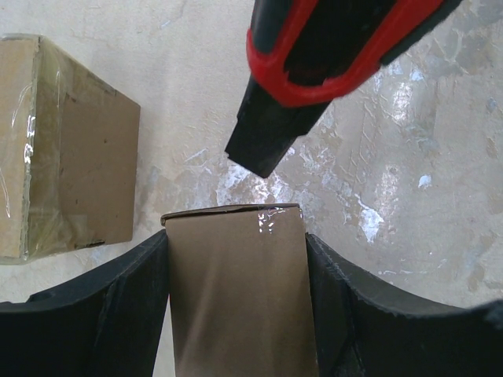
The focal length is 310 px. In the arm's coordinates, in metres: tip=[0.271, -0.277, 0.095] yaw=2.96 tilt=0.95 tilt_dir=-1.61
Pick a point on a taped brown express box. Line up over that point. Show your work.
Taped brown express box: pixel (236, 306)
Spot straight below the gripper: (239, 241)
Gap right in the picture: about 0.004 m
Gap up in the picture: about -0.026 m
Picture right, in the arm's axes = (cos(yaw), sin(yaw)) = (cos(2.96), sin(2.96)) = (-0.984, 0.181)
Picture up, in the arm's axes = (-sin(yaw), cos(yaw)) = (-0.181, -0.984)
Move = gap right * picture right + gap up * picture up = 0.004 * (-0.984, 0.181) + (-0.026) * (-0.181, -0.984) = (0.001, 0.026) m
Target = tip + move = (0.271, -0.277) + (0.001, 0.026) = (0.272, -0.251) m
Distance to move = sqrt(0.001^2 + 0.026^2) = 0.026 m
Lined up to begin with (within 0.02 m)? 0.026 >= 0.02, so no
